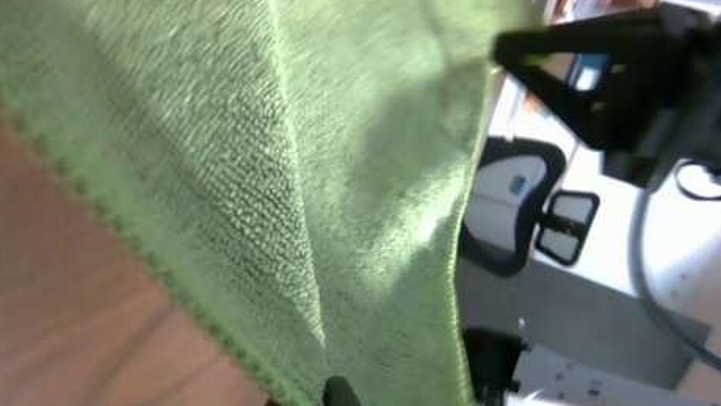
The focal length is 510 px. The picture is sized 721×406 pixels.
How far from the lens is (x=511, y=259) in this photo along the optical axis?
6.135ft

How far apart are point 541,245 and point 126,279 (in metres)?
1.843

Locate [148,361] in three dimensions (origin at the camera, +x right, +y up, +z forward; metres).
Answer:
(-0.095, -0.071, 0.216)

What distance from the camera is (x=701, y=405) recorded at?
1.439 feet

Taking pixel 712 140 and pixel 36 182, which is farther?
pixel 712 140

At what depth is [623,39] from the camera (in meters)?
0.263

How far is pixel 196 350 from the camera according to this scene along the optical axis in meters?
0.252

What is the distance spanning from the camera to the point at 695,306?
3320 mm

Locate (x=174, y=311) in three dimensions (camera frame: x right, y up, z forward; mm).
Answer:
(-84, -49, 222)

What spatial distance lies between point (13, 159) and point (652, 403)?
49.6 cm

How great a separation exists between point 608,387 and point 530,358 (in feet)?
0.219

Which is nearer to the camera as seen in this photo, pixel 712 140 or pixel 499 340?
pixel 712 140

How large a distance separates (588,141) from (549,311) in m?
3.304

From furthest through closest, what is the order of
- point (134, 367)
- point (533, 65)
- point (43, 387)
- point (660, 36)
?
point (533, 65) > point (660, 36) > point (134, 367) > point (43, 387)

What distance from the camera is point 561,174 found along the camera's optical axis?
187.7 centimetres

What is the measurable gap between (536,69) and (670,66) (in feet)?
0.207

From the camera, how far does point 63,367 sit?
0.168 meters

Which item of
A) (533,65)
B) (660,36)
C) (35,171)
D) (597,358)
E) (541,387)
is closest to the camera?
(35,171)

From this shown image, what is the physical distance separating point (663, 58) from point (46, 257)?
276 millimetres

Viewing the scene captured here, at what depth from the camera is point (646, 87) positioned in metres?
0.263

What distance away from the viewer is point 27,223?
0.137m

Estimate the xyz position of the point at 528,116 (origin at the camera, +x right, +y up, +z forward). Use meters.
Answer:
(0.433, 0.223, 1.382)

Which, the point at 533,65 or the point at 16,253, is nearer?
the point at 16,253
